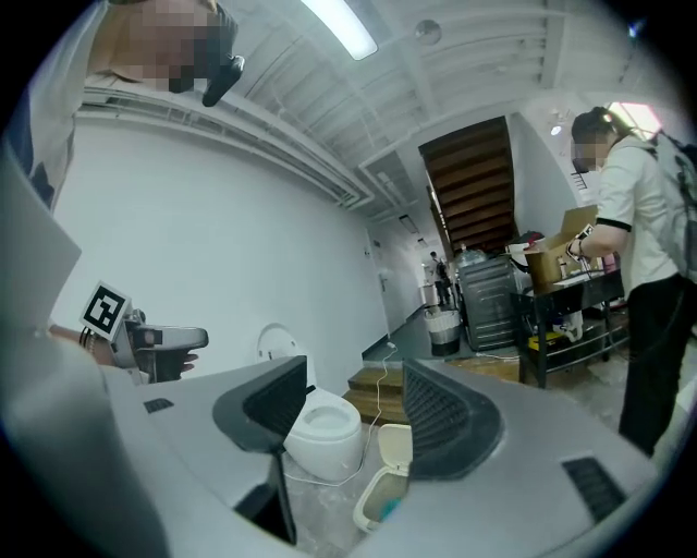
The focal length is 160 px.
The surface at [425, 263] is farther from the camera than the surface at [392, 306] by 6.4 feet.
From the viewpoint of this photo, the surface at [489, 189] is 6.1 feet away.
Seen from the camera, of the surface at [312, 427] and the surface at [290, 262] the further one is the surface at [290, 262].
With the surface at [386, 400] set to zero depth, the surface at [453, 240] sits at 4.7 feet.
